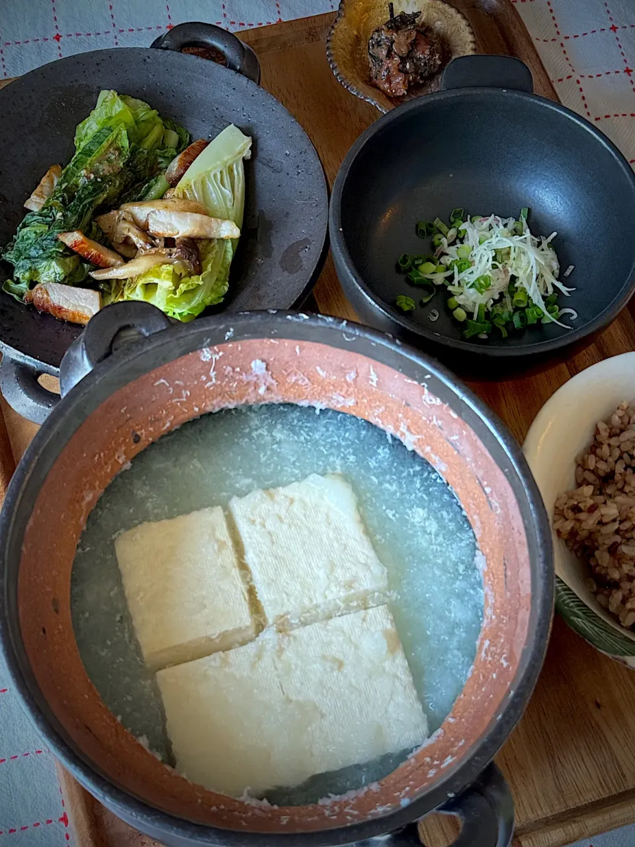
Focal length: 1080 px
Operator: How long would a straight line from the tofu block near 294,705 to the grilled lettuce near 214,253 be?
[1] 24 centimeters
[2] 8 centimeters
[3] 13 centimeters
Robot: [1]
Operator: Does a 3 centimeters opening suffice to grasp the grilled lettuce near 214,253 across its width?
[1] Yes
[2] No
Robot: [2]
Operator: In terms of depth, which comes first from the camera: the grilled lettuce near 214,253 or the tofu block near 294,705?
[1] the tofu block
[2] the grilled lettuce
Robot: [1]
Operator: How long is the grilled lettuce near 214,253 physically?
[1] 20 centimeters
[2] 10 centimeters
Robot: [2]
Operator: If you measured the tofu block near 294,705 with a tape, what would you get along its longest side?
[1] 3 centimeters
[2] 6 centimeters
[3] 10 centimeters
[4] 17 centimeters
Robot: [3]
